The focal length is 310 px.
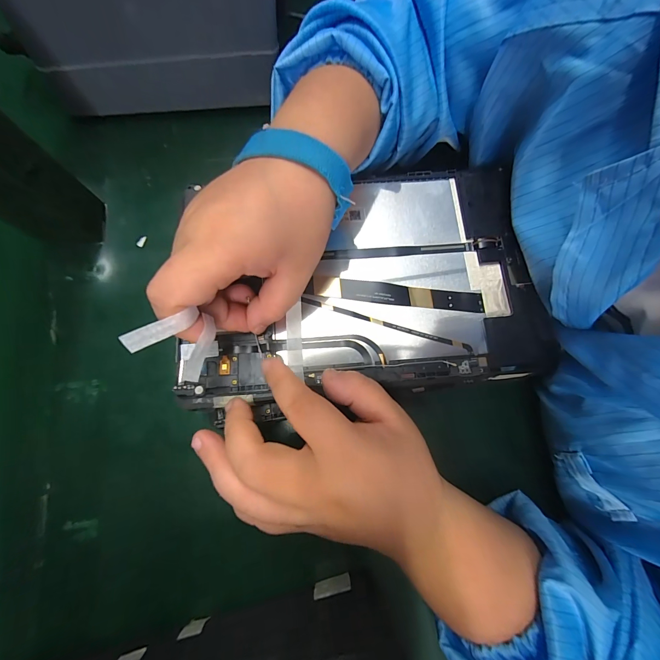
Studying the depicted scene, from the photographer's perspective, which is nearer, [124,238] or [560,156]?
[560,156]

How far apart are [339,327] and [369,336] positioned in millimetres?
20

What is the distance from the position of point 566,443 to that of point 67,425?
1.114 ft

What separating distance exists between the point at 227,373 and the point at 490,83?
0.235 metres

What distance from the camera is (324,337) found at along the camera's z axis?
0.644 feet

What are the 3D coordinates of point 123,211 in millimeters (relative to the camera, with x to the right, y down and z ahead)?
(-180, -103, 270)

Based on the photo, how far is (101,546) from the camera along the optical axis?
20.8cm

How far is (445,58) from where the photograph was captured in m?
0.204

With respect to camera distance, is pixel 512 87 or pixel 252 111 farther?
pixel 252 111

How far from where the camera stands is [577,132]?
155mm

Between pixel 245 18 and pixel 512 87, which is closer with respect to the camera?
pixel 512 87

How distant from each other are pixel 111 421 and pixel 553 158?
333 mm

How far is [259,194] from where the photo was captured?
14.3 cm

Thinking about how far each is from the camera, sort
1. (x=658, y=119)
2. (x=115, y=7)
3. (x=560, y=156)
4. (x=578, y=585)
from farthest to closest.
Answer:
(x=115, y=7) > (x=560, y=156) > (x=578, y=585) > (x=658, y=119)

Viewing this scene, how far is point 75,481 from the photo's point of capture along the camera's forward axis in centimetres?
22.2

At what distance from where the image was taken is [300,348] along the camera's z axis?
0.194 meters

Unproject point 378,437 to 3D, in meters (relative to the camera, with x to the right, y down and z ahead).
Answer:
(0.025, 0.054, 0.155)

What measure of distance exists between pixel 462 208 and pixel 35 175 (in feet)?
0.943

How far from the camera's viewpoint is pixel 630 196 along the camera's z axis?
134 mm

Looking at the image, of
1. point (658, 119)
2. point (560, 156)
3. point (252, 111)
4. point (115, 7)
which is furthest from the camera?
point (252, 111)

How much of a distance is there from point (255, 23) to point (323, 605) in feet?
1.295

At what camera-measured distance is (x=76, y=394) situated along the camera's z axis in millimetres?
235

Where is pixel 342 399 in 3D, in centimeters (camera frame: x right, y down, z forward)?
(0.7, 3.8, 16.9)
